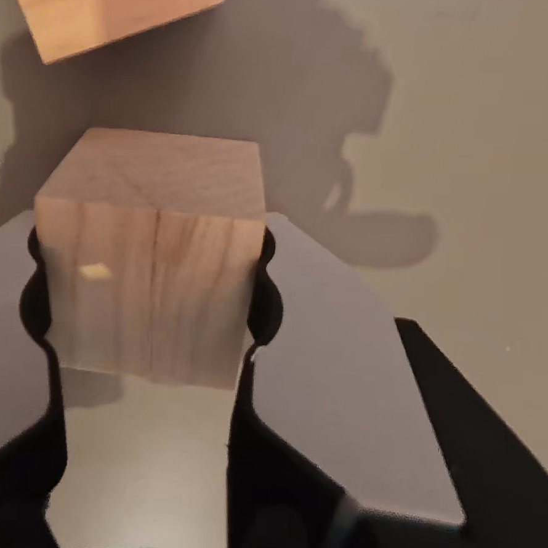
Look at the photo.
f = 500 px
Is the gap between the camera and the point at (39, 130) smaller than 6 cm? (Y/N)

N.

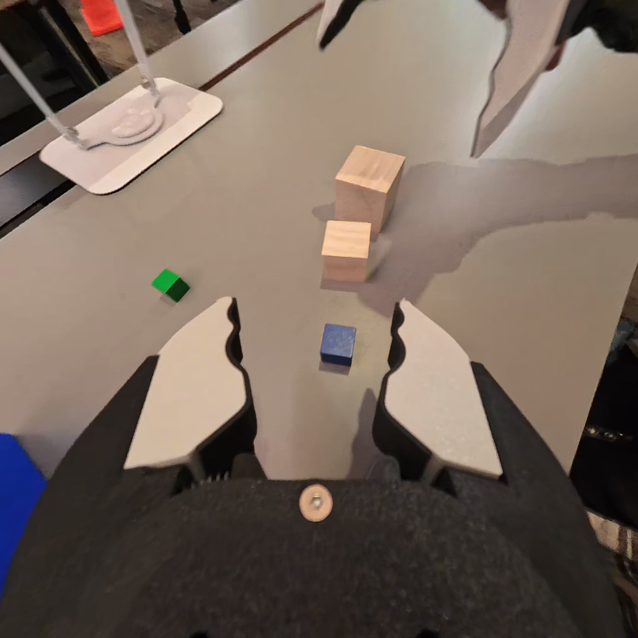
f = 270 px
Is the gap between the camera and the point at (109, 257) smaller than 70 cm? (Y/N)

Y.

